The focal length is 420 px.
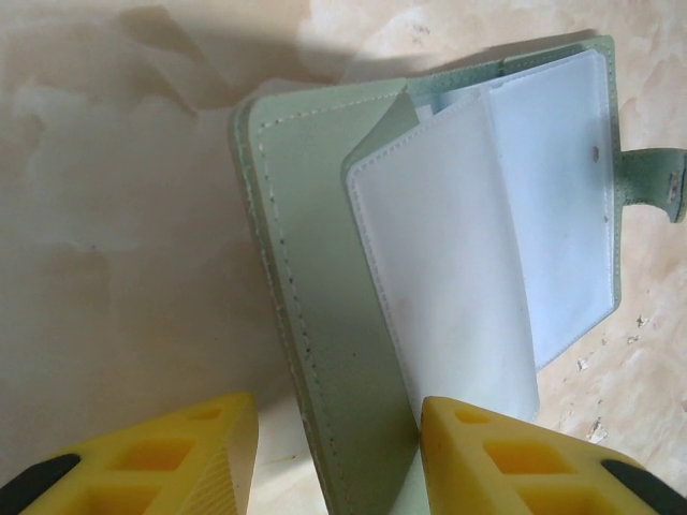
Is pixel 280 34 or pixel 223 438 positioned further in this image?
pixel 280 34

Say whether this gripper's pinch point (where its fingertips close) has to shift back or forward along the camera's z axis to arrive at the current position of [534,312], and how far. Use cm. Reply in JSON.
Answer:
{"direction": "forward", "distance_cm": 4.6}

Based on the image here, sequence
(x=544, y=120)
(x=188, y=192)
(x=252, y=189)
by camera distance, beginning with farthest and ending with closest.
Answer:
(x=544, y=120) > (x=188, y=192) > (x=252, y=189)

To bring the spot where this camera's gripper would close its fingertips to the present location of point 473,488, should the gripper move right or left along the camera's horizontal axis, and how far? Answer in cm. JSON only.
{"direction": "right", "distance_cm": 1.9}

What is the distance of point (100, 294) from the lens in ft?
0.273

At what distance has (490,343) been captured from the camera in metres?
0.113

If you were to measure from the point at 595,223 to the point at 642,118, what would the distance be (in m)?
0.058

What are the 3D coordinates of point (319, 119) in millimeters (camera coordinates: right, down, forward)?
(-3, -25, 73)

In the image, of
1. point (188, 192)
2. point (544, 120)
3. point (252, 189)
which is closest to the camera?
point (252, 189)

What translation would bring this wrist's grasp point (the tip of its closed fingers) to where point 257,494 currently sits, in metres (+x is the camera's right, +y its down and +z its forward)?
(-0.021, 0.026, 0.014)

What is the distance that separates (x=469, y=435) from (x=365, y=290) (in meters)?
0.031

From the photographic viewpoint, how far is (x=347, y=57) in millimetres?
101

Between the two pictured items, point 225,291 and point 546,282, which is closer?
point 225,291

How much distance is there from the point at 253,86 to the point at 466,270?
0.065m

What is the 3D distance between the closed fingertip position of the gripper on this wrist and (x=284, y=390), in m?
0.019

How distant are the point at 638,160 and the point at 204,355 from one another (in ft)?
0.499

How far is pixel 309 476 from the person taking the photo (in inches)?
4.54

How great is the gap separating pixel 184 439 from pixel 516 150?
0.361ft

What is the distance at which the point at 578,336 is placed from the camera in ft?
0.518

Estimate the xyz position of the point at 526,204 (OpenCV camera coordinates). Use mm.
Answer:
(57, -17, 126)

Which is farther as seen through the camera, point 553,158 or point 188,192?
point 553,158

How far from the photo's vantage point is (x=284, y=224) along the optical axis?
0.069 meters

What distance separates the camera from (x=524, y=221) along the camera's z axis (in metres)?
0.127

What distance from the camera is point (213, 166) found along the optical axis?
9.0 centimetres

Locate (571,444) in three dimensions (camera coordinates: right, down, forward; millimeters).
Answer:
(38, 30, 68)

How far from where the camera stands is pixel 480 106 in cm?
10.5
